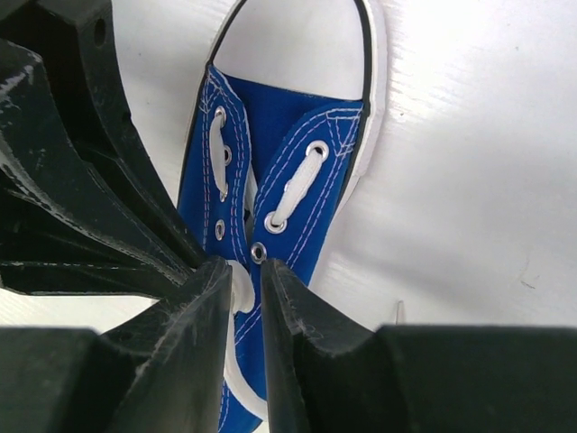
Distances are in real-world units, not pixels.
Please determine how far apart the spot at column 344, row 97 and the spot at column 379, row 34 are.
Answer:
1.6 inches.
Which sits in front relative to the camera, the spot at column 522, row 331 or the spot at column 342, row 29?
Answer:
The spot at column 522, row 331.
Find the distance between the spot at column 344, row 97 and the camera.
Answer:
6.1 inches.
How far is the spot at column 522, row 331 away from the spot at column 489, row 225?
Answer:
6.5 inches.
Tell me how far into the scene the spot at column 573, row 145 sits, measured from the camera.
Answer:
6.8 inches.
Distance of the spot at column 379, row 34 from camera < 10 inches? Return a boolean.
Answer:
True
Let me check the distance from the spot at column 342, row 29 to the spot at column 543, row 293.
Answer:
5.8 inches.
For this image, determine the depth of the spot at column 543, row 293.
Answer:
7.3 inches.
